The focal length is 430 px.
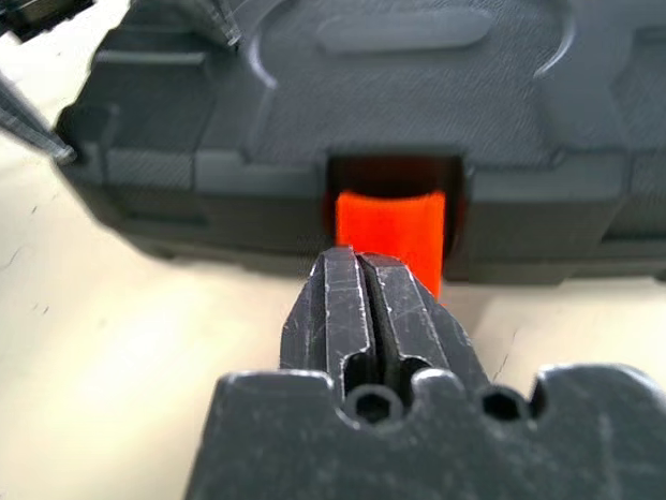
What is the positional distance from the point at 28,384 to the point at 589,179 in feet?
0.67

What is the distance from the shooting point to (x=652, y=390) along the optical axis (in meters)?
0.05

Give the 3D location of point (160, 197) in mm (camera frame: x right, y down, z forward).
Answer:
(-55, -17, 134)

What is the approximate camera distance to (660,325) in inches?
5.15

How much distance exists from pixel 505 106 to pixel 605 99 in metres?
0.03

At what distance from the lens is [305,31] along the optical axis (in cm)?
15.0

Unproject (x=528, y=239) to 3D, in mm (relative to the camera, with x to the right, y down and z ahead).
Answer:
(57, -3, 123)

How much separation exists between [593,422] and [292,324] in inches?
1.82

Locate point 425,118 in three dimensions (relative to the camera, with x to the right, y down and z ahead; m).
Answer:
(0.026, -0.038, 0.121)

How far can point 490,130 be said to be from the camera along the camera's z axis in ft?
0.38

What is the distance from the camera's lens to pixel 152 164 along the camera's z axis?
12.9 cm

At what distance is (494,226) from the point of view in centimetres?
12.1

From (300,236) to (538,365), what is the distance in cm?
8.4

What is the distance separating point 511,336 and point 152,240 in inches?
5.12

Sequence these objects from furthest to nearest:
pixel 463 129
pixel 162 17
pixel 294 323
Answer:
pixel 162 17 → pixel 463 129 → pixel 294 323

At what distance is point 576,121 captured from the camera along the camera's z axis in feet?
0.37

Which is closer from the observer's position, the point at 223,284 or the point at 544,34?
the point at 544,34

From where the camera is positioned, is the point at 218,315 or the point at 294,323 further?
the point at 218,315

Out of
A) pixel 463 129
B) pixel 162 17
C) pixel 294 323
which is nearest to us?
pixel 294 323

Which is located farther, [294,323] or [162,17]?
[162,17]

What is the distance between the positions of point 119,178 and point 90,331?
7.3cm

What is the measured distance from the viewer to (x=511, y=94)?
123 mm

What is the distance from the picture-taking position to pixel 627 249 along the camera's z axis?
12.4cm
